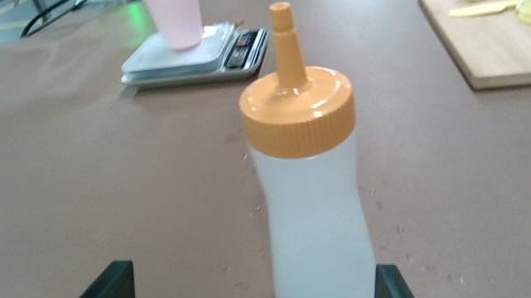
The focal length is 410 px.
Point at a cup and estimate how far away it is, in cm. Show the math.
Location: (172, 3)
Endpoints: (154, 21), (199, 9)
Apparent span = √((199 - 154)² + (21 - 9)²) = 47 px
Physical span ≈ 6.5 cm
Distance from the camera = focal length × physical span / apparent span = 410 × 6.5 / 47 = 56.7 cm
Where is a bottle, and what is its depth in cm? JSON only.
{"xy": [297, 110], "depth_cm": 17.3}
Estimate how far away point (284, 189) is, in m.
0.194
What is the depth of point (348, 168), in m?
0.197
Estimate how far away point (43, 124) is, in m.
0.553
